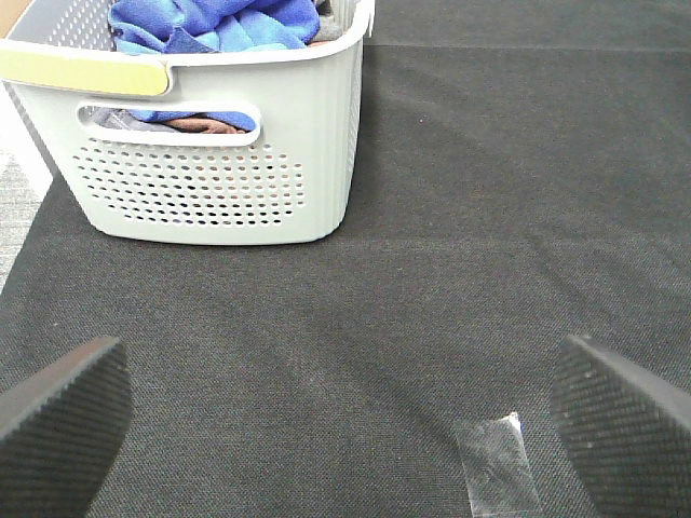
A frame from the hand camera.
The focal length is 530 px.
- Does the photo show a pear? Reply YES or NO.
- NO.
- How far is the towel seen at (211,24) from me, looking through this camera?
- 21.8 inches.
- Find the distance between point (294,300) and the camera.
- 16.8 inches.
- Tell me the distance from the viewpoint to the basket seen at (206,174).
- 15.5 inches.
